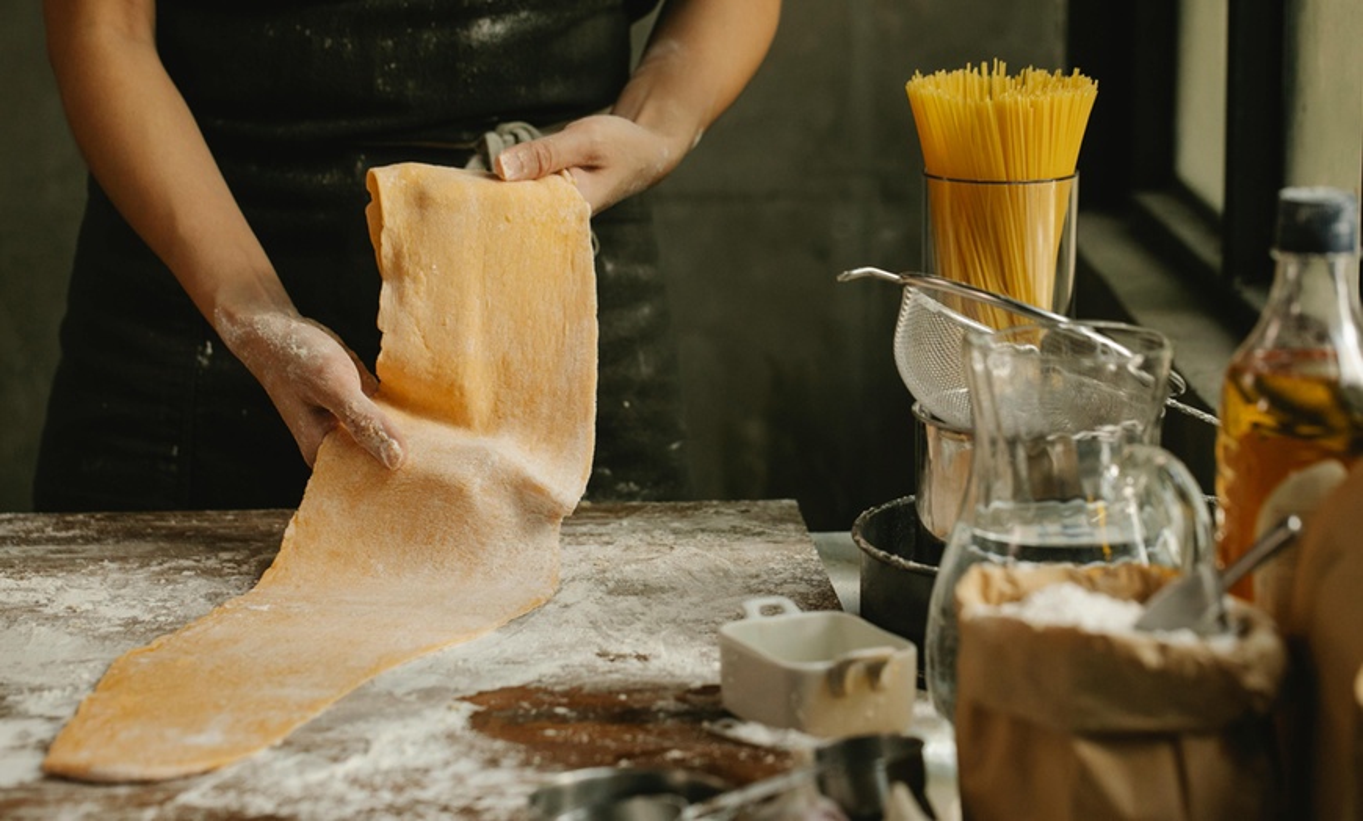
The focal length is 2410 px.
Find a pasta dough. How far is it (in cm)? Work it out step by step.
Location: (415, 517)
Edges: (176, 776), (585, 202)
Span in pixels = sqrt((585 - 176)^2 + (776 - 202)^2) = 705 px
Physical span ≈ 49.0 cm
Distance = focal length * physical span / span in pixels = 2410 * 49.0 / 705 = 167.5 cm
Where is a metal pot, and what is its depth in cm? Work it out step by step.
Location: (896, 567)
Edges: (890, 502), (920, 685)
Span in pixels = sqrt((920 - 890)^2 + (685 - 502)^2) = 185 px
Physical span ≈ 11.6 cm
Distance = focal length * physical span / span in pixels = 2410 * 11.6 / 185 = 151.1 cm
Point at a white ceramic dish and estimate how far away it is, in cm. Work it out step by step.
Location: (815, 671)
Edges: (719, 651), (915, 691)
Span in pixels = sqrt((915 - 719)^2 + (691 - 651)^2) = 200 px
Physical span ≈ 11.5 cm
Distance = focal length * physical span / span in pixels = 2410 * 11.5 / 200 = 138.6 cm
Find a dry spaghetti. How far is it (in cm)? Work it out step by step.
Location: (990, 157)
Edges: (997, 60), (997, 323)
Span in pixels = 323 - 60 = 263 px
Physical span ≈ 16.6 cm
Distance = focal length * physical span / span in pixels = 2410 * 16.6 / 263 = 152.1 cm
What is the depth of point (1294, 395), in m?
1.246
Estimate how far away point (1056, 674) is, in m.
1.151
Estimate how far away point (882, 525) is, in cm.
158.0
